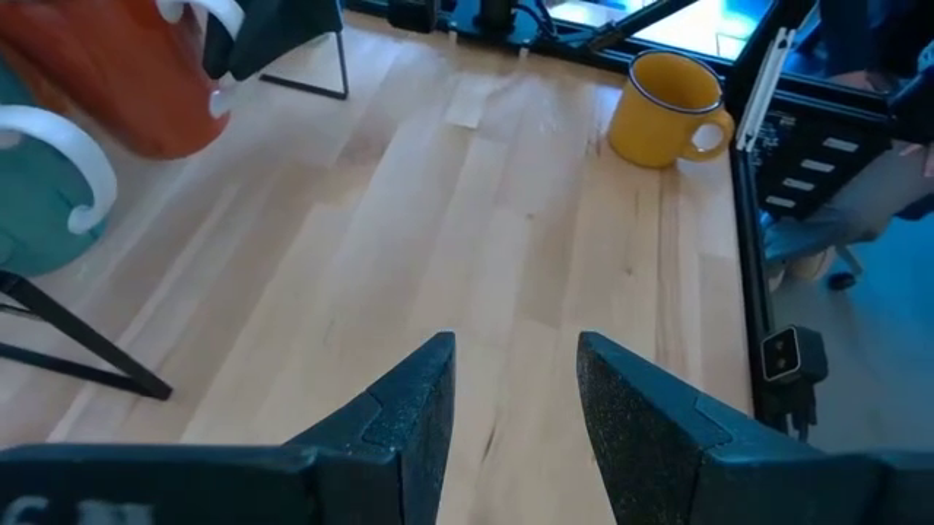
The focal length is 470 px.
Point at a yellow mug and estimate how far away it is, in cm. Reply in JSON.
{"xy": [644, 145], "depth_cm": 57.2}
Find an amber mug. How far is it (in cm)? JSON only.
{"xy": [118, 57], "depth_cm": 24.0}
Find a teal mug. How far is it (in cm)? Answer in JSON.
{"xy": [56, 172], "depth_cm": 24.4}
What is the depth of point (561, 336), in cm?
45.8
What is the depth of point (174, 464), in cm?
3.5
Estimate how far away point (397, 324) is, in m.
0.45
